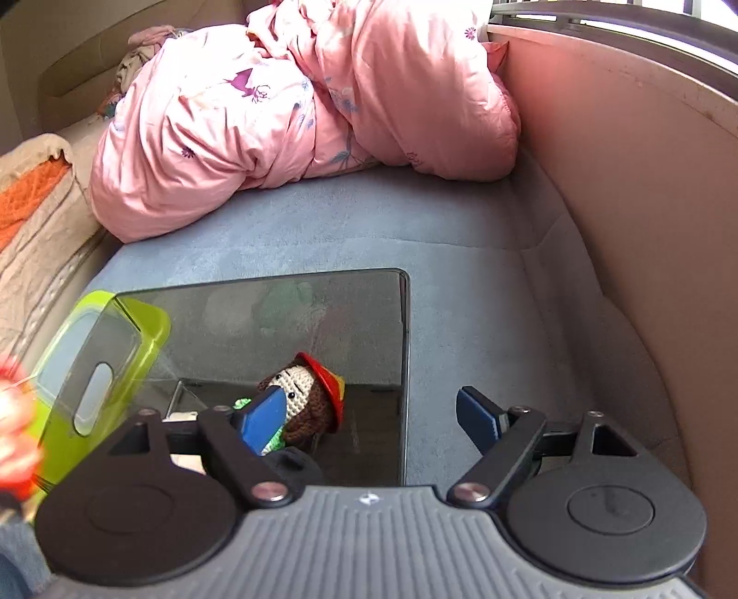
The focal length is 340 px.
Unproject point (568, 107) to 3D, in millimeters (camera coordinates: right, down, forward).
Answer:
(295, -308, 382)

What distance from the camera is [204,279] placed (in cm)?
46.7

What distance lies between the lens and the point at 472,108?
43.3cm

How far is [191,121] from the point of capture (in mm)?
398

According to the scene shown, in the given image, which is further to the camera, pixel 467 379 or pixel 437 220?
pixel 437 220

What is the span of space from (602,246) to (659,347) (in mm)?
159

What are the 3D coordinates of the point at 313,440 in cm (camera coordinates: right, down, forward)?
(-5.1, 11.4, 28.9)

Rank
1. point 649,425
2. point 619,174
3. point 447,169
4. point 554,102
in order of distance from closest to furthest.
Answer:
point 649,425 < point 619,174 < point 554,102 < point 447,169

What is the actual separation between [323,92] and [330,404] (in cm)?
53.8

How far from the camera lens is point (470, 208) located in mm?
544

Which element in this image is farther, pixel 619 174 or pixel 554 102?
pixel 554 102

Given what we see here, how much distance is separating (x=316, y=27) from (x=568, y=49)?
0.471m

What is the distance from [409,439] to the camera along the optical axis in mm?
295

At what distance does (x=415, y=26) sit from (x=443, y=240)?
340 mm

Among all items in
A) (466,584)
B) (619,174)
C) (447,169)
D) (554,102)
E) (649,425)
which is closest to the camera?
(466,584)

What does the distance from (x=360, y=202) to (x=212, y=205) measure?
0.867ft

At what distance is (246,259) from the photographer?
0.493m

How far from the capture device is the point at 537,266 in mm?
436

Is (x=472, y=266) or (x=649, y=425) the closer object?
(x=649, y=425)

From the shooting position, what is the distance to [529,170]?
534 millimetres

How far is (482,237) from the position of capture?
1.613 ft

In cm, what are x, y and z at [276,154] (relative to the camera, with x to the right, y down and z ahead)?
(-15.9, -26.7, 52.0)

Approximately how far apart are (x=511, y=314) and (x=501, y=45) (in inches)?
25.03
